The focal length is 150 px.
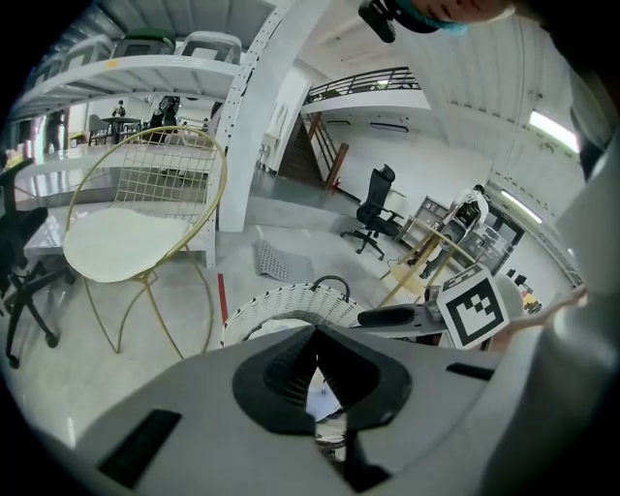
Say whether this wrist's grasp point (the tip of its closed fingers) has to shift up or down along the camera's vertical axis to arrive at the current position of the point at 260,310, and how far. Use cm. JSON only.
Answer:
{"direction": "down", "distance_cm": 10.1}

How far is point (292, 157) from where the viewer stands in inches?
132.45

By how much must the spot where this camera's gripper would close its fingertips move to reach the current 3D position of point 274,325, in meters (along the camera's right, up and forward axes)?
(-0.119, -0.156, 0.280)

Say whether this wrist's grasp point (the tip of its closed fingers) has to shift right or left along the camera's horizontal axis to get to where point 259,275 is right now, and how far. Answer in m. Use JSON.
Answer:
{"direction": "left", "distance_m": 0.362}

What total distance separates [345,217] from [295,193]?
30.90 inches

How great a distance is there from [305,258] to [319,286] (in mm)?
855

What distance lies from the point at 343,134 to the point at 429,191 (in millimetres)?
3727

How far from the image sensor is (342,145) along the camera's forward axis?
123.34 inches

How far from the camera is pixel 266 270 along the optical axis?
0.955 m

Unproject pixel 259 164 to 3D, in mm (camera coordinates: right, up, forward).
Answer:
(-1276, 2112, 3027)

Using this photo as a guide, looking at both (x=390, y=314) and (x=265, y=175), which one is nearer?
(x=390, y=314)

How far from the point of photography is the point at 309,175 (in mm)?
3616

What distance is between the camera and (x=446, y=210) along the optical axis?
8.064 ft

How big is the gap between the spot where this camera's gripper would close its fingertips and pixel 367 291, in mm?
1257

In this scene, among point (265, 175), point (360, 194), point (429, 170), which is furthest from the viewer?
point (360, 194)

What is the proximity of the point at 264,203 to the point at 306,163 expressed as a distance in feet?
10.420

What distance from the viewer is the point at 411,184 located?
300.4 centimetres

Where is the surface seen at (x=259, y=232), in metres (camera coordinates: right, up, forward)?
(-0.517, 0.205, 1.342)

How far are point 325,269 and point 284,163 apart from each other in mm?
2649

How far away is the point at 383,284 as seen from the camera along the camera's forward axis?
142.8 cm

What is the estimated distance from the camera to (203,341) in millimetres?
486

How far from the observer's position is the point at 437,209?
2.607 metres

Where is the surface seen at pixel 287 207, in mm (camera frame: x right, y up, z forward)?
(-276, 487, 1504)

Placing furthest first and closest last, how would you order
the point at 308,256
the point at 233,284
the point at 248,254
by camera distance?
the point at 308,256, the point at 248,254, the point at 233,284

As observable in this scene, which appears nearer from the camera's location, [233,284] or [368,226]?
[233,284]

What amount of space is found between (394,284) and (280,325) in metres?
1.534

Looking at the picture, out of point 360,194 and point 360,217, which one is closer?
point 360,217
